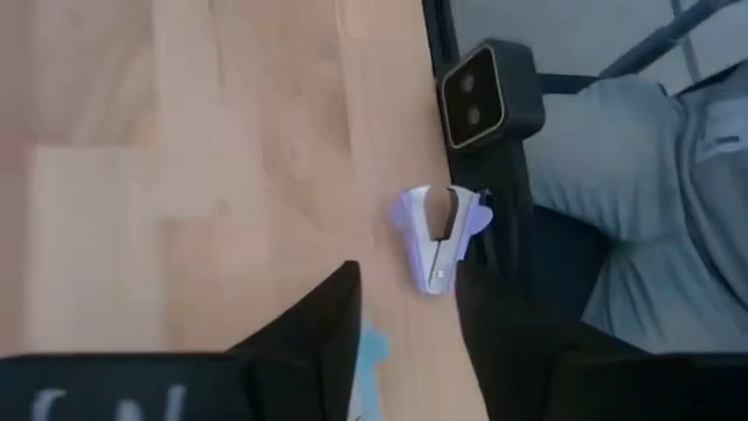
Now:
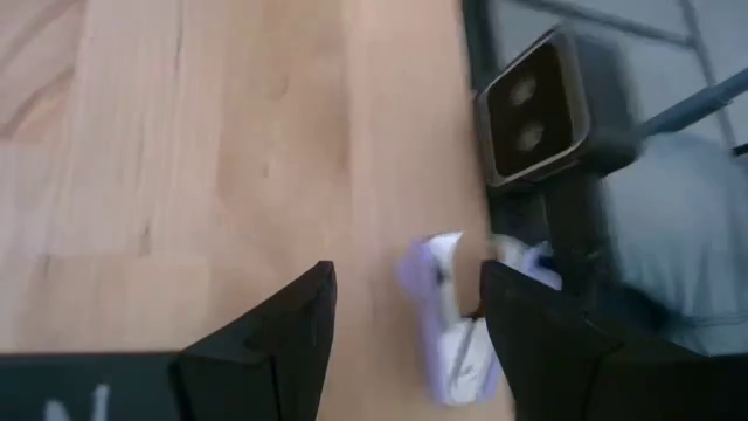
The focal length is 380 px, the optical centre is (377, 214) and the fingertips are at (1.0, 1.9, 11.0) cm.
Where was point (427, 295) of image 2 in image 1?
[409, 227]
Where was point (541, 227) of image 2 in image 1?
[483, 176]
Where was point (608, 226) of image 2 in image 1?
[524, 174]
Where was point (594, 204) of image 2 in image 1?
[515, 160]
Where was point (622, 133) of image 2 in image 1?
[530, 113]
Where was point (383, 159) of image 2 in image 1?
[374, 136]
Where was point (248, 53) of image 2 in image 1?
[269, 64]
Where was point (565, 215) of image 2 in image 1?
[497, 168]
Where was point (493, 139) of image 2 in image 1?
[448, 117]
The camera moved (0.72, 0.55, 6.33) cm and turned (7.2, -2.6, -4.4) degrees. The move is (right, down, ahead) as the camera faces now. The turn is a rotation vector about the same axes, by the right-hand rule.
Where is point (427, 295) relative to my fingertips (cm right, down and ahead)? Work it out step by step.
In image 1: (409, 227)
Lens distortion: small
Corrected for the turn = (409, 227) rotated by (-7.2, 2.6, 4.4) degrees = (424, 279)
Shift in y = 279 - 295 = -16 px
Pixels from centre = 279 - 214 = 65 px
Depth = (focal length × move down - pixels from centre × move ahead) / shift = (380 × 0.55 - 65 × 6.33) / (-16) = (209 - 411.45) / (-16) = -202.45 / (-16) = 12.7 cm
Right of the camera = (x - centre x) × depth / focal length = (427 - 377) × 12.7 / 380 = 1.7 cm
Down from the camera = (y - centre y) × depth / focal length = (295 - 214) × 12.7 / 380 = 2.7 cm
Offset = (right, down, depth) - fingertips = (1.7, 2.7, 12.7) - (1.0, 1.9, 11.0) = (0.7, 0.8, 1.7) cm
Is that point where the fingertips would close? maybe
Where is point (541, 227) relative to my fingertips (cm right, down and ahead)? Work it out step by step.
In image 1: (483, 176)
Lens distortion: small
Corrected for the turn = (483, 176) rotated by (-7.2, 2.6, 4.4) degrees = (502, 233)
Shift in x = 502 - 541 = -39 px
Pixels from centre = 502 - 377 = 125 px
Depth = (focal length × move right - pixels from centre × move ahead) / shift = (380 × 0.72 - 125 × 6.33) / (-39) = (273.6 - 791.25) / (-39) = -517.65 / (-39) = 13.3 cm
Right of the camera = (x - centre x) × depth / focal length = (541 - 377) × 13.3 / 380 = 5.7 cm
Down from the camera = (y - centre y) × depth / focal length = (227 - 214) × 13.3 / 380 = 0.5 cm
Offset = (right, down, depth) - fingertips = (5.7, 0.5, 13.3) - (1.0, 1.9, 11.0) = (4.7, -1.4, 2.3) cm
Is that point where the fingertips would close? no
